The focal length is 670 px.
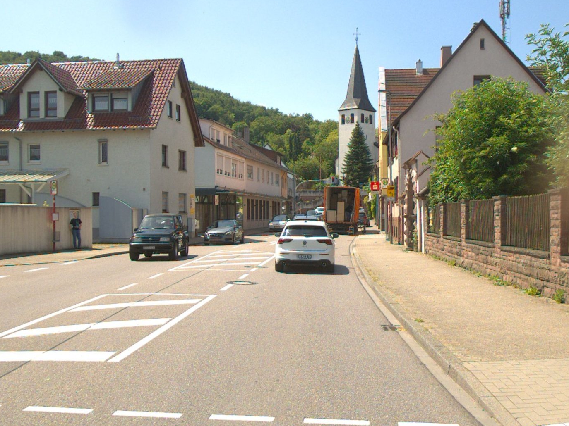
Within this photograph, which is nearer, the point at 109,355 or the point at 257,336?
the point at 109,355

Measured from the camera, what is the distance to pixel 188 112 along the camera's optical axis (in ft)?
160

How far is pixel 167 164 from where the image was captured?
44.8 meters

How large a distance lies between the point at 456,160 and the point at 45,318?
1335 centimetres

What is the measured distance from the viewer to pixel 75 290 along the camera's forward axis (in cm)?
1470

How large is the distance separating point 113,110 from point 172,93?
179 inches

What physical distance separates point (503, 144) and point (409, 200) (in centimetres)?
1553

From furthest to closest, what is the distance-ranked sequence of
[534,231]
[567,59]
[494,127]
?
[494,127]
[534,231]
[567,59]

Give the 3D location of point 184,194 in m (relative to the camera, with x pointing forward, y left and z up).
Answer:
(48.34, 7.15, 1.28)

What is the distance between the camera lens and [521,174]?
59.7ft

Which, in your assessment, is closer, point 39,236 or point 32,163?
point 39,236

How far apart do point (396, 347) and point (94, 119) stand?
37.4m

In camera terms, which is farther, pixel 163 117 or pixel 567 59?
pixel 163 117

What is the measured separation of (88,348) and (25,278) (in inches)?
446

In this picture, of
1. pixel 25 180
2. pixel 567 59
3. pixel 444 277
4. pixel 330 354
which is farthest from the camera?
pixel 25 180

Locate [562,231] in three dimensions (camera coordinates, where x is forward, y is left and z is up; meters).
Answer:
(11.03, -4.67, -0.30)

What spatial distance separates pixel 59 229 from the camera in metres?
31.2

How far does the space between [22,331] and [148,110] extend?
113ft

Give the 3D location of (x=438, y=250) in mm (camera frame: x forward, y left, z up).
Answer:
(22970, -5349, -1226)

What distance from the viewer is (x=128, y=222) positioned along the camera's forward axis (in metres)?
39.6

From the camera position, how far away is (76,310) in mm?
11085

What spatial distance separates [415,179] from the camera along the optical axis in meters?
29.3

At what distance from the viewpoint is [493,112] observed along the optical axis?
60.7ft
